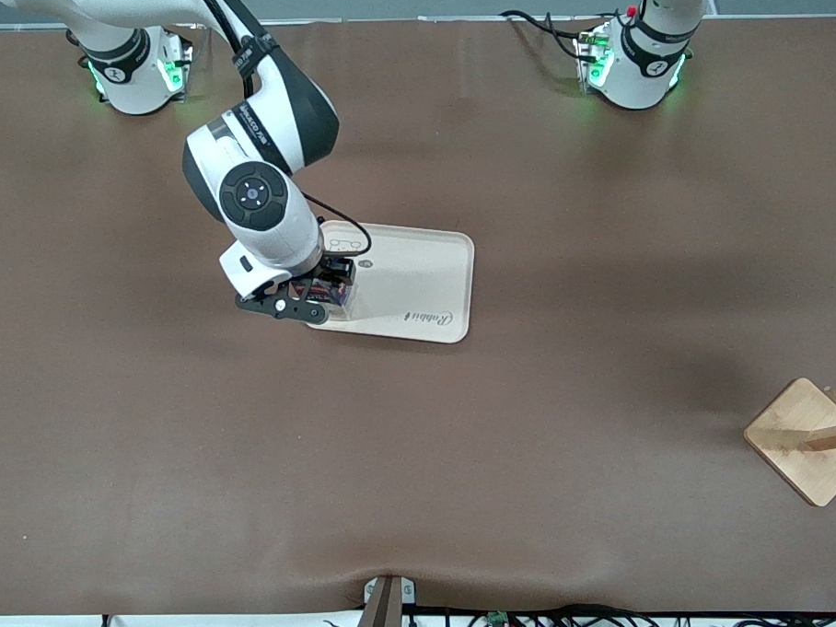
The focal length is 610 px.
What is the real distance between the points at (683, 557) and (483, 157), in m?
0.795
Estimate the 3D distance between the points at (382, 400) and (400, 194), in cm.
41.3
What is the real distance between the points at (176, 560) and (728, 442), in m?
0.938
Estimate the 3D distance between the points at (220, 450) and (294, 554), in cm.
21.4
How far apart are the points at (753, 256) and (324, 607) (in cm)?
99.2
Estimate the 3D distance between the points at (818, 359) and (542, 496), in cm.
55.7
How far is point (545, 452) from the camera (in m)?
1.026
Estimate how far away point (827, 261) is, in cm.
114.1
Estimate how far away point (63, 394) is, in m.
1.081
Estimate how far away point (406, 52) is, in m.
1.319
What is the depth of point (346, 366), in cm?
108.6
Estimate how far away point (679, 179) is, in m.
1.208
